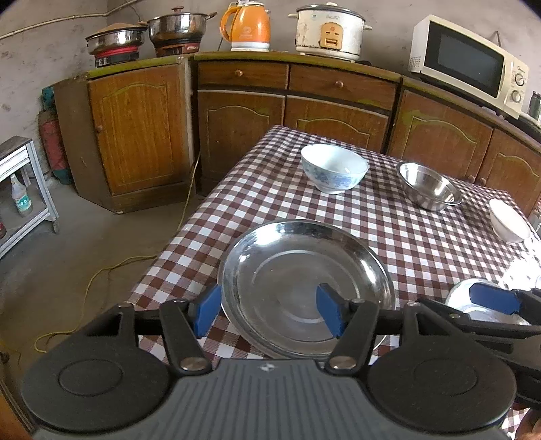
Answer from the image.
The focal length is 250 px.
Give an estimate of the distance between the rice cooker seen at x=328, y=30 and the orange kettle seen at x=246, y=27. Answer in a sentence. Measured in 3D, the distance from the rice cooker seen at x=328, y=30 to the orange kettle seen at x=246, y=27 is 33 centimetres.
Is it the orange kettle seen at x=246, y=27 or the checkered table seen at x=423, y=243 that's farther from the camera? Answer in a sentence. In terms of distance to the camera, between the orange kettle seen at x=246, y=27 and the checkered table seen at x=423, y=243 the larger belongs to the orange kettle.
checking depth order, the large steel plate seen at x=304, y=271 or the steel bowl seen at x=429, y=185 nearer the camera? Answer in a sentence. Between the large steel plate seen at x=304, y=271 and the steel bowl seen at x=429, y=185, the one more in the foreground is the large steel plate.
What depth would a depth sensor at the camera report for the spot at x=170, y=91? Answer in a sentence. The camera is separated from the spot at x=170, y=91 by 83 centimetres.
Estimate how far from the lens the spot at x=216, y=49 is. Answer in a sentence. From where the picture was taken, the spot at x=216, y=49 is about 98 centimetres away.
Estimate depth: the rice cooker seen at x=328, y=30. Answer in a sentence. In this image, the depth of the rice cooker seen at x=328, y=30 is roughly 68 centimetres.
Taking 35 centimetres as the threshold, is the spot at x=241, y=41 beyond it from the camera? Return a boolean. true
